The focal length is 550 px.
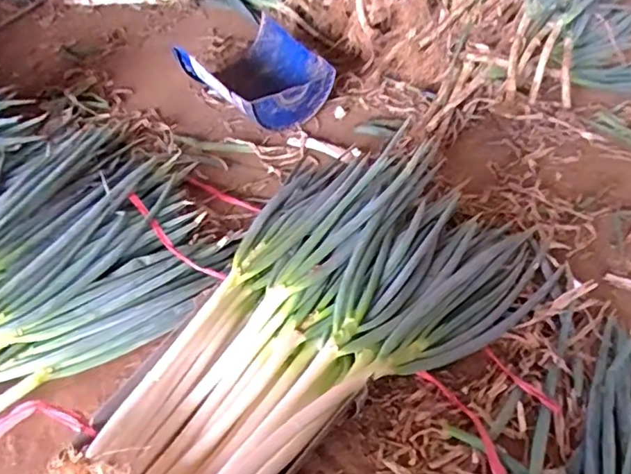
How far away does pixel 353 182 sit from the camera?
107.4cm

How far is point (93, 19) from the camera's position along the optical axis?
233.2 centimetres

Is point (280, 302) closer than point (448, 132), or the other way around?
point (280, 302)

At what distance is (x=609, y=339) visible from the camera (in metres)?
0.994

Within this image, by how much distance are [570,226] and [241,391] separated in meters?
0.842

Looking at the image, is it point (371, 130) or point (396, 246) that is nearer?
point (396, 246)

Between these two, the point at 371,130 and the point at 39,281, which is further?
the point at 371,130

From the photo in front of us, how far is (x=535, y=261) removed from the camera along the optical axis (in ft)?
3.751

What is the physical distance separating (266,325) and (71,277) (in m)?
0.400

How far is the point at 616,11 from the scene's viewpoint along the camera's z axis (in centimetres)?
205.8

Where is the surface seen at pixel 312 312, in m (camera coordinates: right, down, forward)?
(-0.006, 0.128, 0.918)

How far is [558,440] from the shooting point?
2.857ft

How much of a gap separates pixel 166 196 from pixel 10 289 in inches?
14.16

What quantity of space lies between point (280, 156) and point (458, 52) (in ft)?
2.242

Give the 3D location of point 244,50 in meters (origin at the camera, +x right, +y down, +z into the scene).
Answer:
(-0.246, -0.641, 1.880)

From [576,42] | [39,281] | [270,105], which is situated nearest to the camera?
[39,281]

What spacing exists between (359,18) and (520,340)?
121.8 cm

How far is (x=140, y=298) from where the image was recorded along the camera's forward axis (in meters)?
1.023

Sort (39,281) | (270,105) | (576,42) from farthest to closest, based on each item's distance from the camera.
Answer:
1. (576,42)
2. (270,105)
3. (39,281)

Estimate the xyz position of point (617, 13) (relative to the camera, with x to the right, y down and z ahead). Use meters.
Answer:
(1.125, -0.833, 2.047)

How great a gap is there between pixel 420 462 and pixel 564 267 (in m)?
0.534

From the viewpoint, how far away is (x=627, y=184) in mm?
1338

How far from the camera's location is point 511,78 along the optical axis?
1.672 metres
